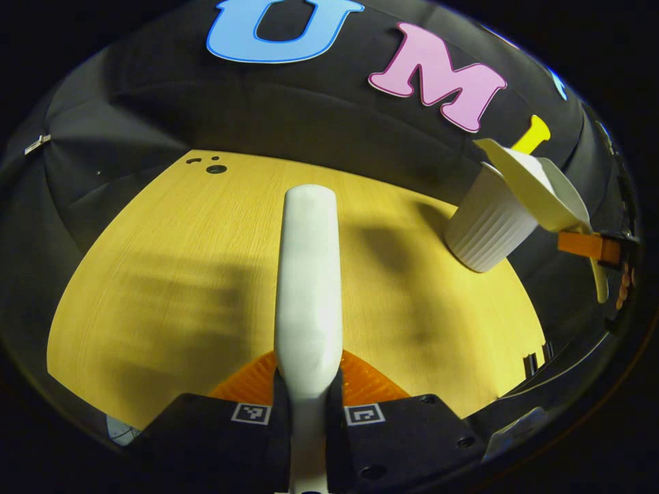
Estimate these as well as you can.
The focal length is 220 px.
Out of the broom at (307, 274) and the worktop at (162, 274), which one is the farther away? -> worktop
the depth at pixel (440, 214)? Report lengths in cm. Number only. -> 61.6
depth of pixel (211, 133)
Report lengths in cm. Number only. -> 47.9
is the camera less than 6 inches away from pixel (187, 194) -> No.
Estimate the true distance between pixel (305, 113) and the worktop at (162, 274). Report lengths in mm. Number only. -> 514
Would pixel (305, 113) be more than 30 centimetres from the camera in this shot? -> Yes.
